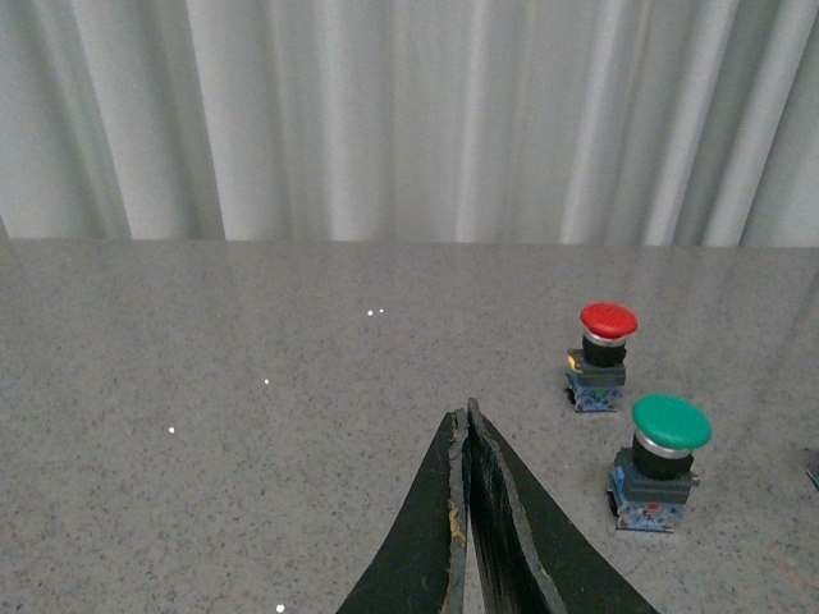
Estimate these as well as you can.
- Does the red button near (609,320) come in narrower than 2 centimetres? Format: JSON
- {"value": false}
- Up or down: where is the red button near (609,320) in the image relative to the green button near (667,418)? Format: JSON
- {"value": "up"}
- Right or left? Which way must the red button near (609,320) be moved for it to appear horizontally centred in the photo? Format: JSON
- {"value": "left"}
